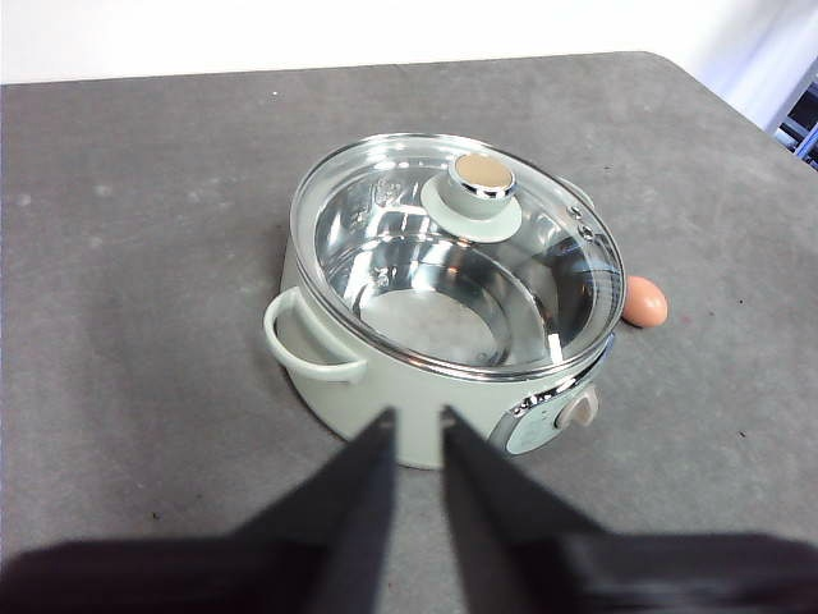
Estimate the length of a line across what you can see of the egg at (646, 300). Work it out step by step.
Real span ≈ 4.8 cm
Opposite edges: (643, 327), (649, 280)
Span in pixels = √((649 − 643)² + (327 − 280)²) = 47 px
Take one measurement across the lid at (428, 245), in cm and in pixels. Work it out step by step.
Real span ≈ 23.7 cm
Opposite edges: (299, 186), (611, 328)
Span in pixels = √((611 − 299)² + (328 − 186)²) = 343 px
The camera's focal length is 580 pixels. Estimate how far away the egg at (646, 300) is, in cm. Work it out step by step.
Depth = focal length × real span ÷ span in pixels = 580 × 4.8 ÷ 47 = 59.2 cm
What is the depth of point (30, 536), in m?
0.358
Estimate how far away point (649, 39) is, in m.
1.067
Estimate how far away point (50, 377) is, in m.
0.428
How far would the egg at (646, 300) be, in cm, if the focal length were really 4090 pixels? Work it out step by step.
Depth = focal length × real span ÷ span in pixels = 4090 × 4.8 ÷ 47 = 417.7 cm
